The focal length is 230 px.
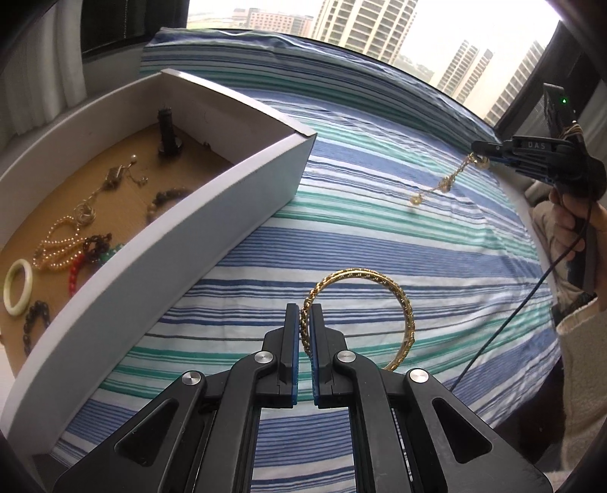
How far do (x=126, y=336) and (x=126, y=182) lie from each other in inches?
8.38

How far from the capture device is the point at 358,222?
1.018ft

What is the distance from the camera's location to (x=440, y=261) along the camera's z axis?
31.7 centimetres

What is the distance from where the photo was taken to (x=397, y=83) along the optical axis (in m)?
0.475

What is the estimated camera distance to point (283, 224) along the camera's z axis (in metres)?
0.277

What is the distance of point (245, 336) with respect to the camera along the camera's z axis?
202 millimetres

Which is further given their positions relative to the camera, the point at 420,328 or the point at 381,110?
the point at 381,110

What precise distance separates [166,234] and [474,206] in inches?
23.01

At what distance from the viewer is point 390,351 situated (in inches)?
8.97

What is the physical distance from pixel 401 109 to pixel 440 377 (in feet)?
2.123

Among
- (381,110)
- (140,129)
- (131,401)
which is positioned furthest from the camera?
(381,110)

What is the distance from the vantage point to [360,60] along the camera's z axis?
17.80 inches

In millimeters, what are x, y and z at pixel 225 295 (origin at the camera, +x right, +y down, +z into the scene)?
(-74, 43, 217)

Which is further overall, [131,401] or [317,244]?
[317,244]

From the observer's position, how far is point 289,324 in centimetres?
10.2

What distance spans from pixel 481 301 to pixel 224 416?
0.412m

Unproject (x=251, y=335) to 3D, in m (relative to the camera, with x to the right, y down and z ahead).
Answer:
(-0.046, 0.078, 0.204)
